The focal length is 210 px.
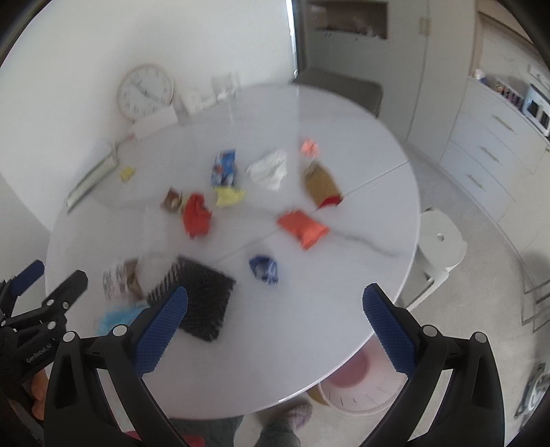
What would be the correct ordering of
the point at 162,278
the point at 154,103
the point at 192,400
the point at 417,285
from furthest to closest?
1. the point at 417,285
2. the point at 154,103
3. the point at 162,278
4. the point at 192,400

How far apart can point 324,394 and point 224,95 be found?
1.079 metres

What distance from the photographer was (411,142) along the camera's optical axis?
160.4 cm

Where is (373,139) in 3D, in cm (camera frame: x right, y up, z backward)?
(27.8, 24.3, -51.2)

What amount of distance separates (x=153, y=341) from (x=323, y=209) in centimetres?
35.9

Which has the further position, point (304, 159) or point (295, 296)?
point (304, 159)

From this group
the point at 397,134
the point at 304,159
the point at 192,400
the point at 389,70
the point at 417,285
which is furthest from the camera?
the point at 397,134

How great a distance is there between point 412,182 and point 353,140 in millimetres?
197

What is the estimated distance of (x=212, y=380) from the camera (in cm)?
23.7

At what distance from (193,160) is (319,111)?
43.6cm

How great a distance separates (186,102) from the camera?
0.696m

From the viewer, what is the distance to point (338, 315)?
0.913 feet

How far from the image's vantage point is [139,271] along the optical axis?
1.149 feet

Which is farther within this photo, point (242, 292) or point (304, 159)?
point (304, 159)

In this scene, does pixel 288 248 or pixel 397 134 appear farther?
pixel 397 134

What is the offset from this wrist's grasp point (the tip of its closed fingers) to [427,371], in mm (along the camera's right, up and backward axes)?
(50, -12, 85)

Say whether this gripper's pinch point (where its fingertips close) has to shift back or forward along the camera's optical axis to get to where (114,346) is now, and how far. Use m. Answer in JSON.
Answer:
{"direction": "back", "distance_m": 0.077}

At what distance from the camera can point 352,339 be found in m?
0.255

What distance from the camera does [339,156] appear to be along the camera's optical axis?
0.477 m

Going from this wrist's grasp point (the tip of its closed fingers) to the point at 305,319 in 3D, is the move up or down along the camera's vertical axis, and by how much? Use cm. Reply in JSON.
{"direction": "down", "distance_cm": 9.7}

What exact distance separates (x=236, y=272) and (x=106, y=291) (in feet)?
0.865

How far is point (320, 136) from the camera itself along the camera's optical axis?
534 millimetres

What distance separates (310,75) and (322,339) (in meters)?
1.001

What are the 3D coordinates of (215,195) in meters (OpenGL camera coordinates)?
(-0.126, 0.067, -0.441)

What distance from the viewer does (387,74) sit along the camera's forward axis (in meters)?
1.382

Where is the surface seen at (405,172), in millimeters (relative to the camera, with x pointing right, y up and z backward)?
(314, 129, -429)

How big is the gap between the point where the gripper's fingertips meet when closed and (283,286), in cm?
19.3
